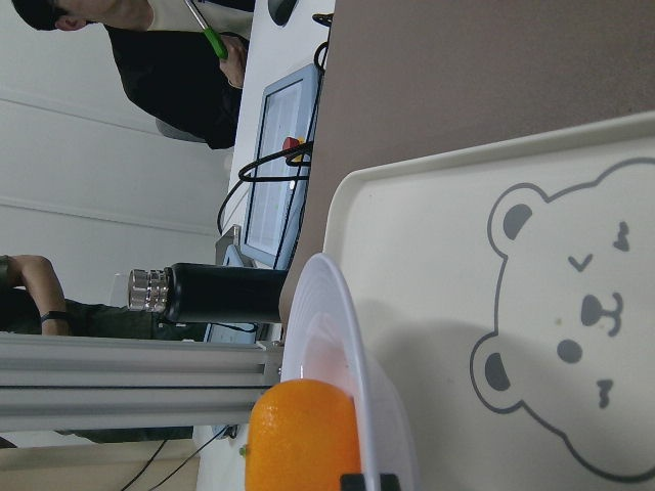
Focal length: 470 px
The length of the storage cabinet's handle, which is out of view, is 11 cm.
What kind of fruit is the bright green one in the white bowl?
The fruit in the white bowl is not green; it is orange in colour.

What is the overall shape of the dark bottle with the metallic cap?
Cylindrical

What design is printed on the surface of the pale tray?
A grey cartoon bear face

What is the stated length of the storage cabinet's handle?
11 cm

Tell me the distance between the camera and the orange at (303, 435). (Unit: centimeters) Just the number.
17.8

